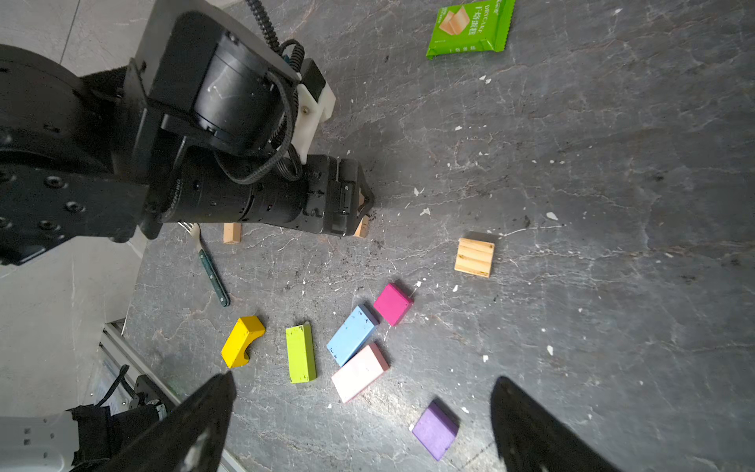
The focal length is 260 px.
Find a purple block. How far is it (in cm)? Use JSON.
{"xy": [436, 430], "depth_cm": 23.2}
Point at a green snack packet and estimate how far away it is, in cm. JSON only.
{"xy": [473, 25], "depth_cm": 27.5}
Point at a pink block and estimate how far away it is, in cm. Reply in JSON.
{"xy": [365, 367], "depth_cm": 27.3}
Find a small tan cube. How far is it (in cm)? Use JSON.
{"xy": [476, 251], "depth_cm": 24.1}
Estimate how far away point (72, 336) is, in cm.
57.8
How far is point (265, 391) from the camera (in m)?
0.35
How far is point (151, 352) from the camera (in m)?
0.50
